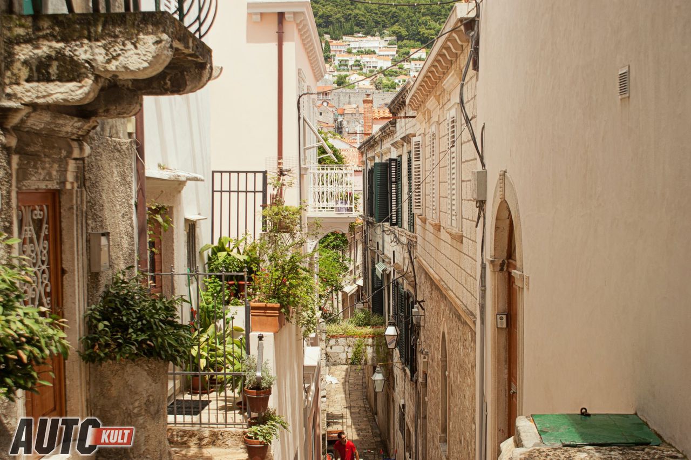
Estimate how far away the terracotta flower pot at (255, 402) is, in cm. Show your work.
Edge pixels: (244, 393), (271, 393)
Actual size ≈ 27.6 cm
Size in the image = 271 − 244 = 27 px
Focal length ≈ 720 px
Depth = focal length × actual size / size in the image = 720 × 27.6 / 27 = 736.0 cm
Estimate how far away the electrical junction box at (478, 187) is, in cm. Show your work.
Edge pixels: (479, 169), (479, 201)
Actual size ≈ 36.2 cm
Size in the image = 201 − 169 = 32 px
Depth = focal length × actual size / size in the image = 720 × 36.2 / 32 = 814.5 cm
